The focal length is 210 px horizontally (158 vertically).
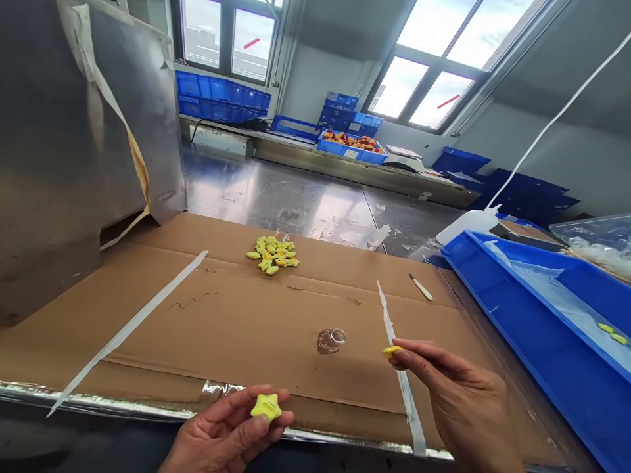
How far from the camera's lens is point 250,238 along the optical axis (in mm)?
477

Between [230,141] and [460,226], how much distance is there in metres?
1.173

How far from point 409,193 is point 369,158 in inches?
18.80

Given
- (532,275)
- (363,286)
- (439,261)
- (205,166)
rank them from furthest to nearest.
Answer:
(205,166) > (532,275) > (439,261) > (363,286)

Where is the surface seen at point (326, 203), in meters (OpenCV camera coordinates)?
(0.039, -0.167, 0.786)

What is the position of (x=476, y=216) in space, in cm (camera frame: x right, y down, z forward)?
(50.8, -8.5, 69.4)

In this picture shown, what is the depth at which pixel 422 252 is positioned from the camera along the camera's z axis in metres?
0.670

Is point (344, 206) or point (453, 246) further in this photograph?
point (344, 206)

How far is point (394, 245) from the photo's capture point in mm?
646

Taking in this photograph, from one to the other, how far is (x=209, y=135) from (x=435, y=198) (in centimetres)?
145.2

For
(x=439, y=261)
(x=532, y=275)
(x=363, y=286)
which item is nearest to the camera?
(x=363, y=286)

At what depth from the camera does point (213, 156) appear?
1144mm

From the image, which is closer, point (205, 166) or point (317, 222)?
point (317, 222)

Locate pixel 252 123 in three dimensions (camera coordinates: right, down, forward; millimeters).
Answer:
(-372, -878, 1176)

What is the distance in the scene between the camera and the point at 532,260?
2.218ft

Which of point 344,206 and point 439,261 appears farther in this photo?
point 344,206

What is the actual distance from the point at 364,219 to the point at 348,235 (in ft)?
0.557

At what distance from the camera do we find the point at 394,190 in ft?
4.628

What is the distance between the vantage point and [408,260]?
58.4 centimetres

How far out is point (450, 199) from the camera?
144.4 centimetres

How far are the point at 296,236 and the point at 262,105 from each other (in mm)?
1334

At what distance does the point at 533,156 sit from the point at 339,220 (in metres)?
3.588

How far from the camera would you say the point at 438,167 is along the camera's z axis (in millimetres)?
3286
